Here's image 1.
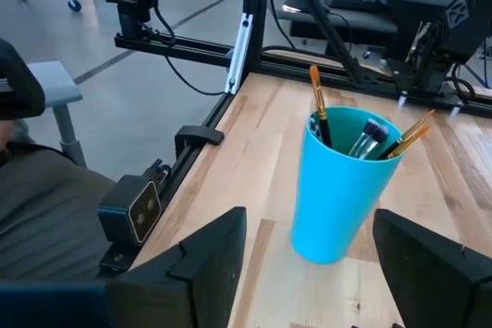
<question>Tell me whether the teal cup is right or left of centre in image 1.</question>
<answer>right</answer>
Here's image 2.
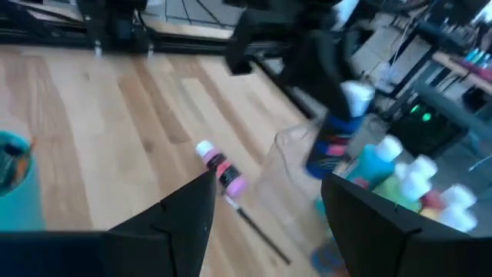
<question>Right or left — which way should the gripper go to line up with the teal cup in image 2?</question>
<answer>left</answer>
